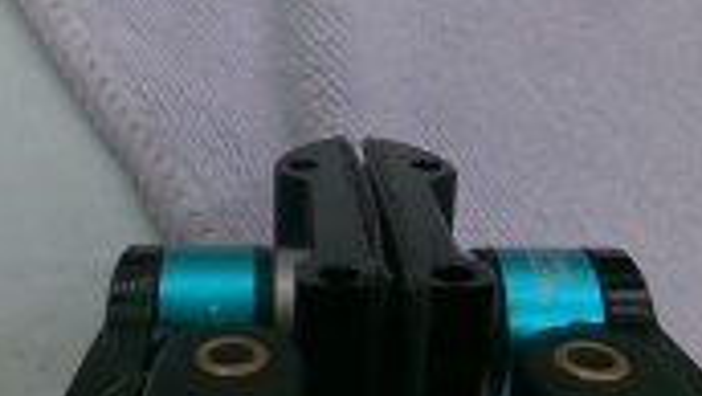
Prompt: Relative to the camera, is point (438, 226) farther off than point (30, 189)?
Response: no

Prompt: Please tell me the depth of point (524, 365) as seen from the camera.
Response: Estimated at 2.9 inches.

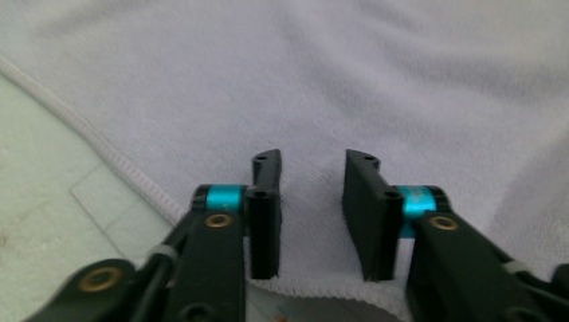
Prompt: Relative to the camera, is point (238, 43) farther off than point (471, 239)?
Response: yes

Prompt: Please tell me the depth of point (262, 99) as seen from the camera.
Response: Estimated at 4.8 inches.

